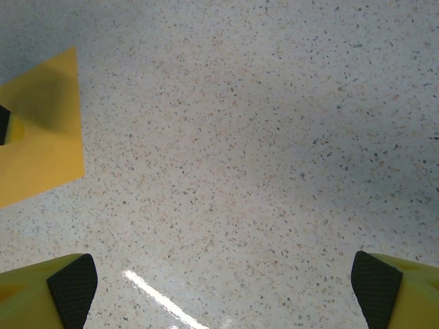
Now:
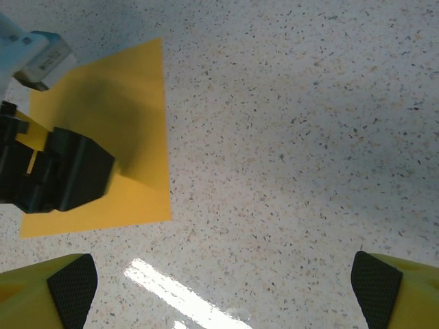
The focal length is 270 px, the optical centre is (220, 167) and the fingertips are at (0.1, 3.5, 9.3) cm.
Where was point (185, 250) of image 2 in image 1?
[202, 260]
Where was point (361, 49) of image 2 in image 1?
[384, 77]
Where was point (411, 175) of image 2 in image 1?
[430, 202]
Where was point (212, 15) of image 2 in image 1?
[240, 35]
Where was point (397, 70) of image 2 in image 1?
[419, 100]
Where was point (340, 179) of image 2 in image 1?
[359, 201]
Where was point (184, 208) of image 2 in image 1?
[204, 219]
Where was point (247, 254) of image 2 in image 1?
[264, 268]
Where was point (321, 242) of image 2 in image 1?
[338, 261]
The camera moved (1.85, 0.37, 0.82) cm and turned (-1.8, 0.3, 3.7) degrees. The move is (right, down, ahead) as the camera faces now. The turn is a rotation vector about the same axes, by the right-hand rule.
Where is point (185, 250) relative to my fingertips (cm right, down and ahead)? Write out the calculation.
Same point in image 1: (202, 260)
Lens distortion: small
Without the rotation = (202, 260) rotated by (1.8, -0.3, -3.7) degrees = (206, 252)
Parallax in x = 206 - 185 = 21 px
Pixels from centre = 206 - 220 = -14 px
Depth = (focal length * move right - pixels from centre * move ahead) / parallax = (270 * 1.85 - (-14) * 0.82) / 21 = (499.5 - (-11.48)) / 21 = 510.98 / 21 = 24.3 cm
Right of the camera = (x - centre x) * depth / focal length = (185 - 220) * 24.3 / 270 = -3.1 cm
Down from the camera = (y - centre y) * depth / focal length = (250 - 167) * 24.3 / 270 = 7.5 cm
From the fingertips = (right, down, depth) - fingertips = (-3.1, 7.5, 24.3) - (0.1, 3.5, 9.3) = (-3.2, 4.0, 15.0) cm
Would the fingertips close on that exact spot? no
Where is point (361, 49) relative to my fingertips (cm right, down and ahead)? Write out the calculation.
Same point in image 1: (384, 77)
Lens distortion: small
Without the rotation = (384, 77) rotated by (1.8, -0.3, -3.7) degrees = (378, 57)
Parallax in x = 378 - 361 = 17 px
Pixels from centre = 378 - 220 = 158 px
Depth = (focal length * move right - pixels from centre * move ahead) / parallax = (270 * 1.85 - 158 * 0.82) / 17 = (499.5 - 129.56) / 17 = 369.94 / 17 = 21.8 cm
Right of the camera: about 11.5 cm
Down from the camera: about -9.7 cm
From the fingertips = (right, down, depth) - fingertips = (11.5, -9.7, 21.8) - (0.1, 3.5, 9.3) = (11.4, -13.2, 12.5) cm
Would the fingertips close on that exact spot? no
